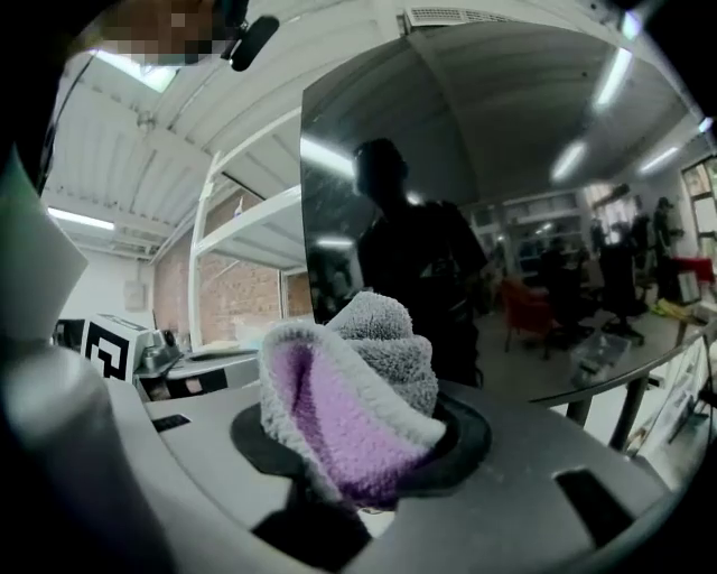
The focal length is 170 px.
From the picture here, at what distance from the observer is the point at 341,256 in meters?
0.228

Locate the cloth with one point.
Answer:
[359, 382]

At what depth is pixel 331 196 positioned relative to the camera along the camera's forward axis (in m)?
0.234

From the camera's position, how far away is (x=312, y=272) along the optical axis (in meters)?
0.256

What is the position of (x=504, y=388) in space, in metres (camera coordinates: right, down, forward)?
(0.154, 0.107, 0.136)

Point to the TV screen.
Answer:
(471, 203)

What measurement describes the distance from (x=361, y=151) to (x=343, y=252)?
0.501 ft

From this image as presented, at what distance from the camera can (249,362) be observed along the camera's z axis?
15.5cm

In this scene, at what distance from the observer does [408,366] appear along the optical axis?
0.065 m

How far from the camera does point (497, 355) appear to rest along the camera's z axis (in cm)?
14.2

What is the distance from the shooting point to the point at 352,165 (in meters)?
0.215

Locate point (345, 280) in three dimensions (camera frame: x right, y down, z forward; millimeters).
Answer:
(-23, -11, 226)

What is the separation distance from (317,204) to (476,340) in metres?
0.281

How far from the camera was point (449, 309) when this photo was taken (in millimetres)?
167

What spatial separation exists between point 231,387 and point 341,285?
0.579 ft

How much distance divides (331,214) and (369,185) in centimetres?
6.8
